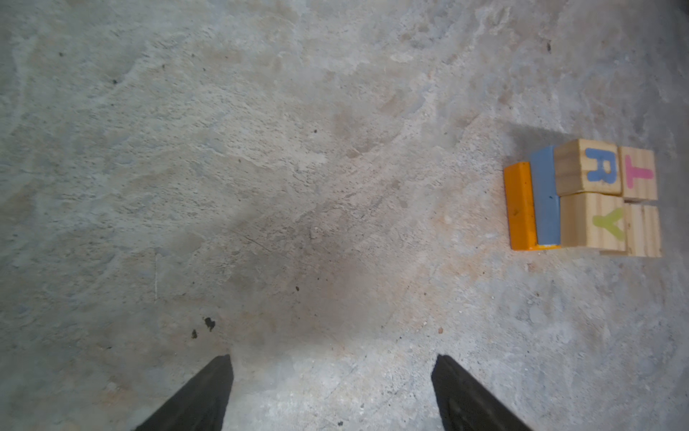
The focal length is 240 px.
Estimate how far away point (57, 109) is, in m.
0.125
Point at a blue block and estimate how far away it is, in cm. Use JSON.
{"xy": [546, 202], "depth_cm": 15.9}
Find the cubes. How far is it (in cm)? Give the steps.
Position in the image: (604, 197)
Endpoints: (593, 193), (593, 248)
Span in the image = 248 - 193 = 55 px
Actual span: about 3.0 cm
Distance from the camera = focal length * actual span / span in the image = 240 * 3.0 / 55 = 13.1 cm
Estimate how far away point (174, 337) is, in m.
0.127
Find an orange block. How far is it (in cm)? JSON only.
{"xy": [519, 209], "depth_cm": 17.0}
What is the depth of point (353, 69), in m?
0.162
